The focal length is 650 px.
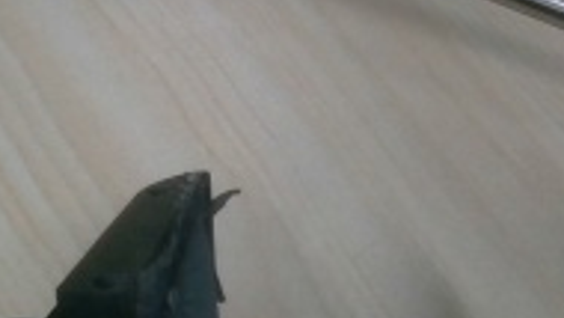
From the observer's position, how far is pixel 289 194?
0.13m

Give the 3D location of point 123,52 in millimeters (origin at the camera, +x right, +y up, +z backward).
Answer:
(-33, 23, -141)

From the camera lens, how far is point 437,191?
0.14 meters

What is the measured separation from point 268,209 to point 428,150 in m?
0.04

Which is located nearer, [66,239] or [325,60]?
[66,239]

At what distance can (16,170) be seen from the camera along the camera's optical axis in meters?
0.13

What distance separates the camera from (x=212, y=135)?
135 millimetres

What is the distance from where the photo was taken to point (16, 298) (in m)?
0.12

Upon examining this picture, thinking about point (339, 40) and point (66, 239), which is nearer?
point (66, 239)

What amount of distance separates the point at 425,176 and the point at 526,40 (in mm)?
48

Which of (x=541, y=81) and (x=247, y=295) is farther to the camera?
(x=541, y=81)

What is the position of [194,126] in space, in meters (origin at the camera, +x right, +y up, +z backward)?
(-0.018, 0.007, -0.136)

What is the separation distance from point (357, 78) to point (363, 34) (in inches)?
0.47

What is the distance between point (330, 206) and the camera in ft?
0.43

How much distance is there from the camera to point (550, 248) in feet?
0.44

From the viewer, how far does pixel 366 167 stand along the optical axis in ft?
0.45

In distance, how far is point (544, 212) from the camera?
0.451 ft

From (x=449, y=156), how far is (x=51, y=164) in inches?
3.24

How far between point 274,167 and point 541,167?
0.199 ft

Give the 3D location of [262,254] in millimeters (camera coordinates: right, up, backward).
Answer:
(-3, -19, -127)

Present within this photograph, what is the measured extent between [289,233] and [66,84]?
0.06m
